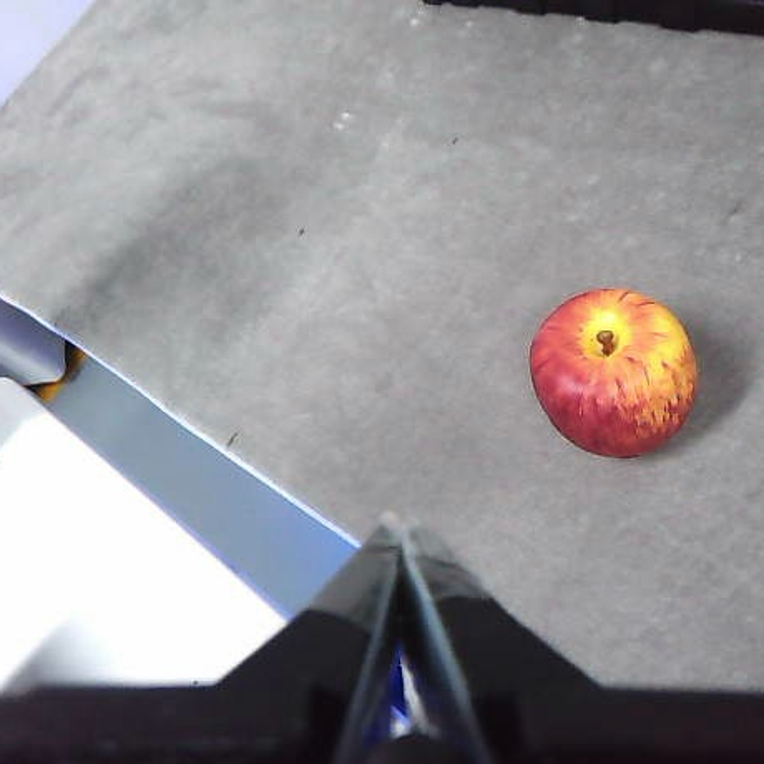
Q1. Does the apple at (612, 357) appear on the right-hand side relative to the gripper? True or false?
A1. true

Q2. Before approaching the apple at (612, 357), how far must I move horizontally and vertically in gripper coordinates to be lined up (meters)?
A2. 0.089 meters to the right and 0.026 meters down

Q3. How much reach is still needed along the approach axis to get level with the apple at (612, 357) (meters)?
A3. about 0.183 meters

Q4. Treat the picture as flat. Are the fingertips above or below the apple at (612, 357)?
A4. below

